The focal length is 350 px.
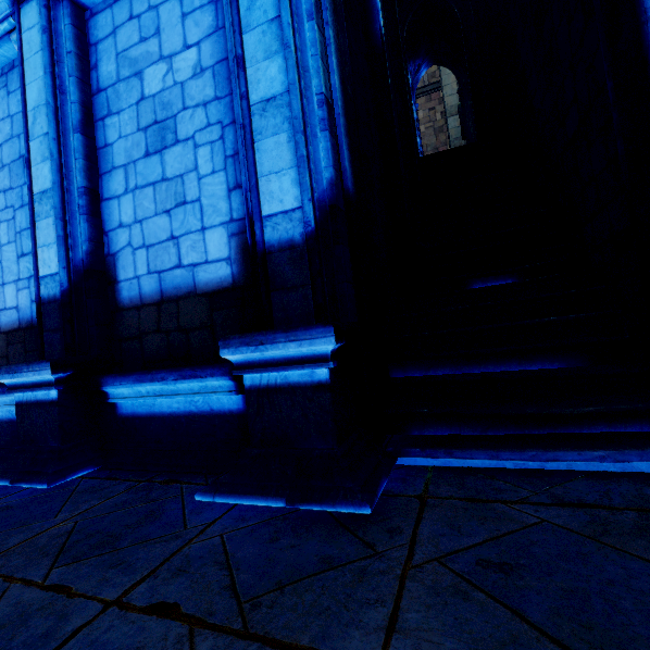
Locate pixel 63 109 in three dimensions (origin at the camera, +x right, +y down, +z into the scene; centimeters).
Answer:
(-310, -256, 411)

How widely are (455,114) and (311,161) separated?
17890mm

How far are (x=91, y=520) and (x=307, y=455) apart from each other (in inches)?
63.5

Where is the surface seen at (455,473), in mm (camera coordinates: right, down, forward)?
(971, 1094, 2585)

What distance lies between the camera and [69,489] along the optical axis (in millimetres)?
3242

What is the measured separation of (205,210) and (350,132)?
169 cm

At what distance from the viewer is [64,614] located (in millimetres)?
1623

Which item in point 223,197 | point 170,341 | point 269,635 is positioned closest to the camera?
point 269,635

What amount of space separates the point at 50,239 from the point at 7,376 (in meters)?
1.59

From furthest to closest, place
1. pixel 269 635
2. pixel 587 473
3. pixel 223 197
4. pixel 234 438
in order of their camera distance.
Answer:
pixel 223 197, pixel 234 438, pixel 587 473, pixel 269 635

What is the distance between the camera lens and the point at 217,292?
3.62m

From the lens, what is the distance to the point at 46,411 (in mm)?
3753

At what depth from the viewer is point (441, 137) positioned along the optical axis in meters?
17.6

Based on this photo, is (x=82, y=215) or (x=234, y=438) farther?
(x=82, y=215)

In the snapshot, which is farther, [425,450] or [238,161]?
[238,161]

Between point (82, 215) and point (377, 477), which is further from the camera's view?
point (82, 215)

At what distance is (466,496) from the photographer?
223 cm

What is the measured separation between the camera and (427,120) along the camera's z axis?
17846 millimetres

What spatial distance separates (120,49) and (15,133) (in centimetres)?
216

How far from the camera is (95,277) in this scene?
411cm

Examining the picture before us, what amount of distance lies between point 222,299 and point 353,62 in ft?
10.7

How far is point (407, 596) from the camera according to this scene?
1474 mm

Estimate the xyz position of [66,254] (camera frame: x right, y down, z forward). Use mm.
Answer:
(-2951, -807, 4002)
